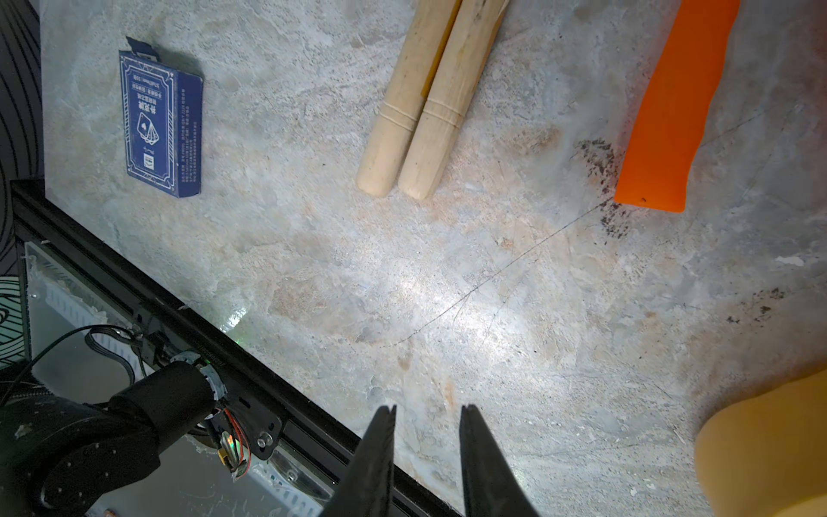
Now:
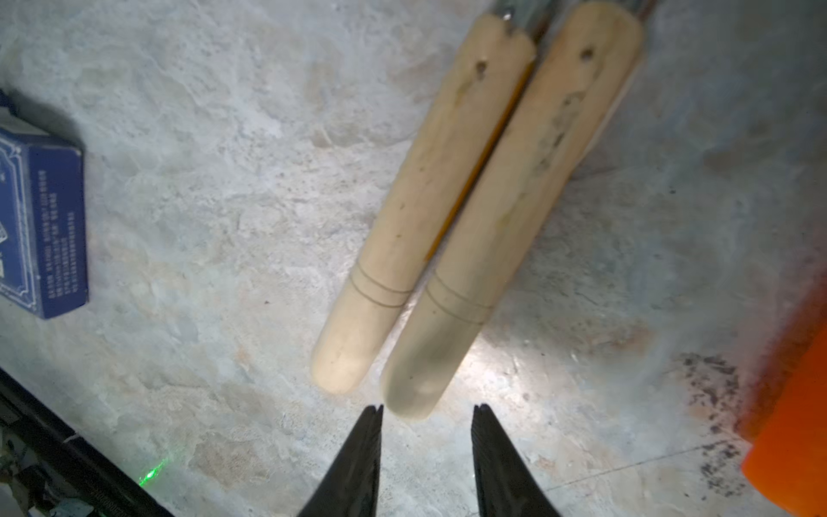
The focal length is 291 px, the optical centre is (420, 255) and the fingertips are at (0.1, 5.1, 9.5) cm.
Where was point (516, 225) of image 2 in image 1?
[467, 54]
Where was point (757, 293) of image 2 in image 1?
[614, 91]
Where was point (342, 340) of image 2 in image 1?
[375, 151]
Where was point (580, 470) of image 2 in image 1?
[529, 242]
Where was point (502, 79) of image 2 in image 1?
out of view
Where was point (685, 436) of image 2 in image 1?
[588, 199]
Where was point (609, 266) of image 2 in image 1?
[531, 92]
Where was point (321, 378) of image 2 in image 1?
[362, 183]
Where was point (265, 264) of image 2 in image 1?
[322, 136]
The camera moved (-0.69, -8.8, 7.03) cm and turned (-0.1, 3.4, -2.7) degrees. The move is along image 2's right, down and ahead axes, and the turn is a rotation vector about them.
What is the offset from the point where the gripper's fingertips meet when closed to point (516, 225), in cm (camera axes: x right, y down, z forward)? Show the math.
Same point in image 1: (467, 54)
Lens distortion: small, but non-square pixels can throw off triangulation
Estimated depth: about 8.2 cm
Right of the camera = (x - centre x) * depth / focal length = (516 - 420) * 8.2 / 291 = 2.7 cm
Down from the camera = (y - centre y) * depth / focal length = (225 - 255) * 8.2 / 291 = -0.8 cm
Offset = (right, down, depth) - fingertips = (2.7, -0.8, 8.2) - (0.1, 5.1, 9.5) = (2.6, -5.9, -1.3) cm
Is that point where the fingertips would close? no
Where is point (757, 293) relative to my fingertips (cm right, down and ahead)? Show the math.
Same point in image 1: (614, 91)
Lens distortion: small, but non-square pixels can throw off triangulation
Estimated depth: about 9.0 cm
Right of the camera = (x - centre x) * depth / focal length = (757 - 420) * 9.0 / 291 = 10.4 cm
Down from the camera = (y - centre y) * depth / focal length = (293 - 255) * 9.0 / 291 = 1.2 cm
Offset = (right, down, depth) - fingertips = (10.4, 1.2, 9.0) - (0.1, 5.1, 9.5) = (10.3, -3.9, -0.5) cm
Is that point where the fingertips would close? no
